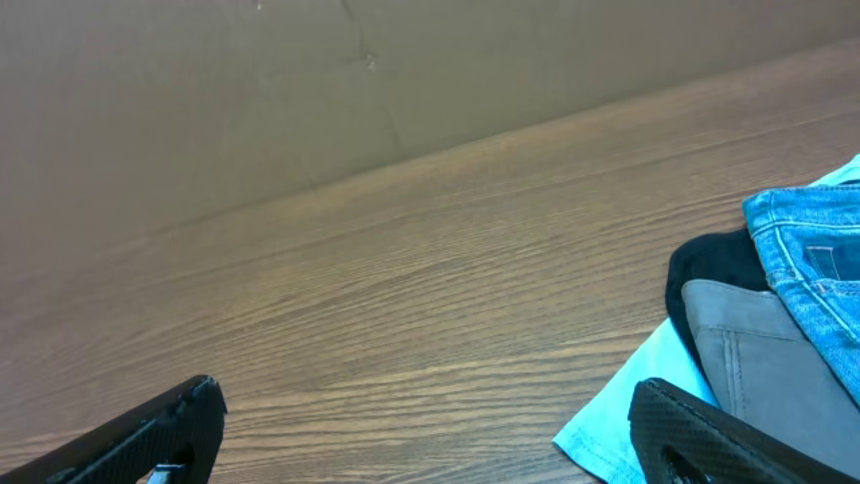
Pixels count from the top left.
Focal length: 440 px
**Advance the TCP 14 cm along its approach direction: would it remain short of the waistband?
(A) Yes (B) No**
A

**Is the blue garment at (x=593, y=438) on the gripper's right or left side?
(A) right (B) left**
A

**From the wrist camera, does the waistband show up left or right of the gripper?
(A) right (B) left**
A

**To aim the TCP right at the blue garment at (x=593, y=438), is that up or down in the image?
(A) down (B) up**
A

